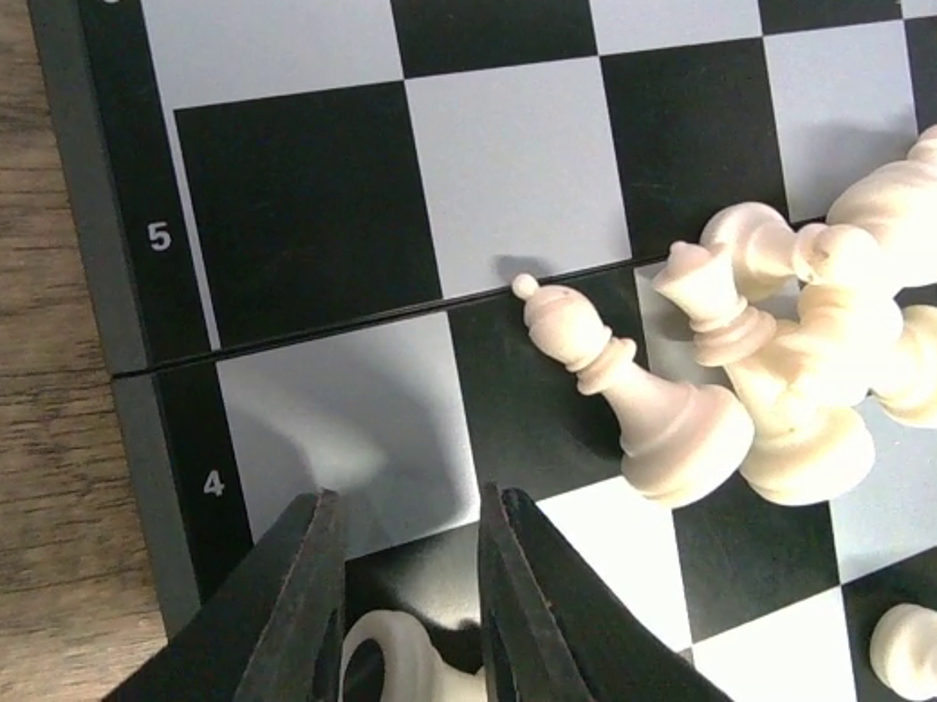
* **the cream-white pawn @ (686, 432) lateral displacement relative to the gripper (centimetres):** 3.9 right
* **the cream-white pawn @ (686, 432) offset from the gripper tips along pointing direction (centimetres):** 0.9
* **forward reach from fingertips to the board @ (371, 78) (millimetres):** 29
